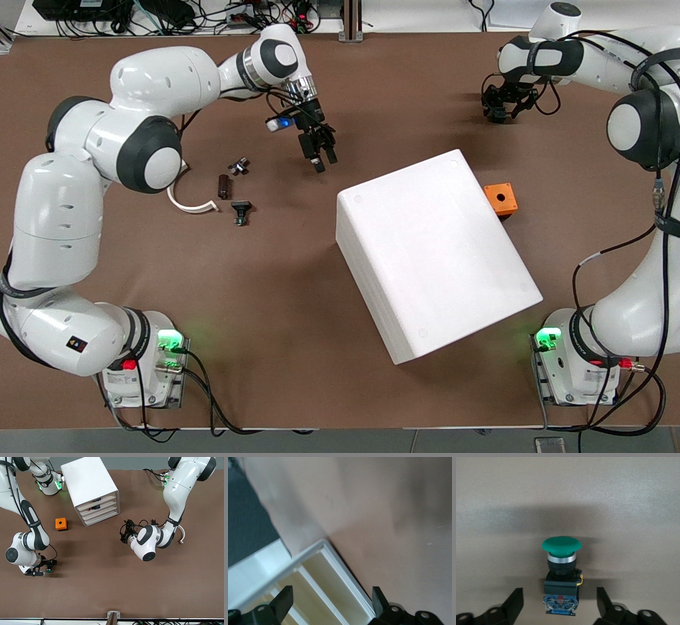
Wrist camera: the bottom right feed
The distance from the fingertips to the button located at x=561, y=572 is 1.7 inches.
